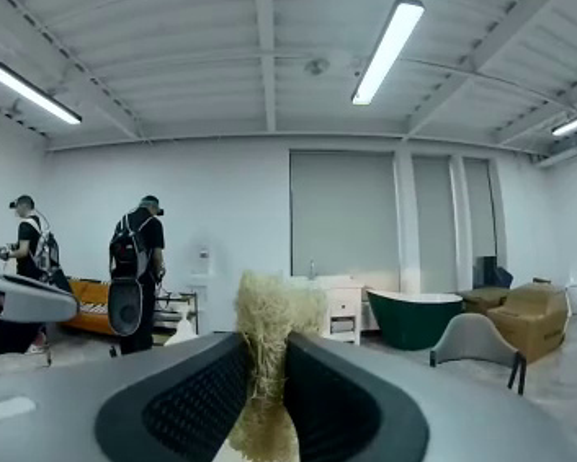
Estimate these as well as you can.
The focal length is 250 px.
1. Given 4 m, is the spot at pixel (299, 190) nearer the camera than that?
yes
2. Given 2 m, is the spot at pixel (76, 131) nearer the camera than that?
no
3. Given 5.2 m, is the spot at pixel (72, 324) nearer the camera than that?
yes
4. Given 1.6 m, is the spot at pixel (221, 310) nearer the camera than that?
no
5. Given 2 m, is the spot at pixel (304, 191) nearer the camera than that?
no
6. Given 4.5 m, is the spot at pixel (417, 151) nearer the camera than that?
yes
